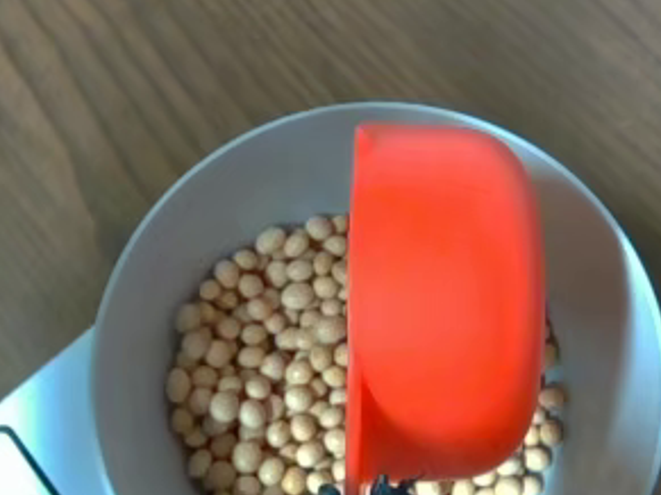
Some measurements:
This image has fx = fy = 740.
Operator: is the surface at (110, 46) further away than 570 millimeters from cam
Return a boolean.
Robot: False
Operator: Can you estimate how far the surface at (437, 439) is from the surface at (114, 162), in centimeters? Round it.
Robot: 20
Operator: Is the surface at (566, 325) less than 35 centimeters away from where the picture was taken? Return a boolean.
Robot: True
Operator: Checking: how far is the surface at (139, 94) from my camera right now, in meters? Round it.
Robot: 0.28
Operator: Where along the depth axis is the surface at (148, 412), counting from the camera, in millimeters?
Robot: 168
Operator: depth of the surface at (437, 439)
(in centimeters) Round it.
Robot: 10
